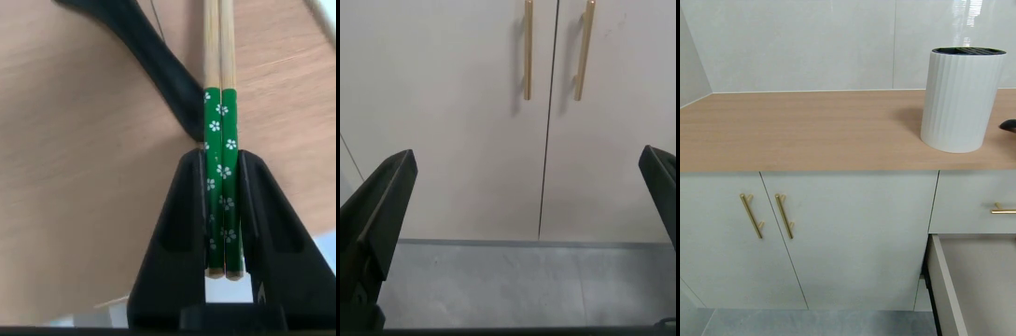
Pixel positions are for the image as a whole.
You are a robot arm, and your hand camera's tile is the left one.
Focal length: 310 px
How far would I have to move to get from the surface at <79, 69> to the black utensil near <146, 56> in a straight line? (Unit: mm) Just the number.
42
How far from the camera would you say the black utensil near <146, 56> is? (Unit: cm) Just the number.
17.3
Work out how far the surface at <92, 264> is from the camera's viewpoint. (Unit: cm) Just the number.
16.3
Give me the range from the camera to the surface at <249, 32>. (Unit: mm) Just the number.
182
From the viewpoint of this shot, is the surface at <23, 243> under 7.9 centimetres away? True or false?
false
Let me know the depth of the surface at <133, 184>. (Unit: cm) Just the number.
17.4
